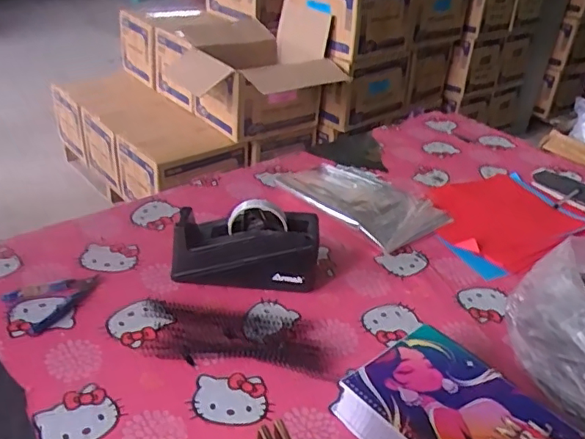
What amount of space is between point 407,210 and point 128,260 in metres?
0.480

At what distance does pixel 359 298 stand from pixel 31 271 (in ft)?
1.571

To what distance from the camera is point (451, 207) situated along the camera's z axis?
3.418 feet

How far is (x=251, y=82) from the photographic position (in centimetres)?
227.6

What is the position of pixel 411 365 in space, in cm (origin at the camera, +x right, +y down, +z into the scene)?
(13.1, 16.2, 61.4)

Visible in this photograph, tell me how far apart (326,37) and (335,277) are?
6.676ft

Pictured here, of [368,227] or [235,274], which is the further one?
[368,227]

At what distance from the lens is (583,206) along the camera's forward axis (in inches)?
43.00

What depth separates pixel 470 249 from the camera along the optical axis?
919 millimetres

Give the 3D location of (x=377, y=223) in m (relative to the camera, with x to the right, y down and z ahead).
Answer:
(0.145, 0.007, 0.950)

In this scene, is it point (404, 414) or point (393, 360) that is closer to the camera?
point (404, 414)

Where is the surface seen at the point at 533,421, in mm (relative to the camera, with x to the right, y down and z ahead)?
(243, 203, 560)

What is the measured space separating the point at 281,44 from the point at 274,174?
186.8 cm

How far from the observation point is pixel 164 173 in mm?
2256

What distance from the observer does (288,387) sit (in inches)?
25.50

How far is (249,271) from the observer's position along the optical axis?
780mm

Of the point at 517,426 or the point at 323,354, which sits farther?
the point at 323,354

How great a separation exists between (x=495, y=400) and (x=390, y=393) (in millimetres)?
110

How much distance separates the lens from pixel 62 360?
0.669m

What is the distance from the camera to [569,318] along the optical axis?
2.052 ft

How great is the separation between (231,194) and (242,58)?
182.9 centimetres

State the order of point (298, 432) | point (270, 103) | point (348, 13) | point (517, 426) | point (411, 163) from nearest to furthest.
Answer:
point (517, 426)
point (298, 432)
point (411, 163)
point (270, 103)
point (348, 13)

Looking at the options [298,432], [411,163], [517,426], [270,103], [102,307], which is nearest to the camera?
[517,426]
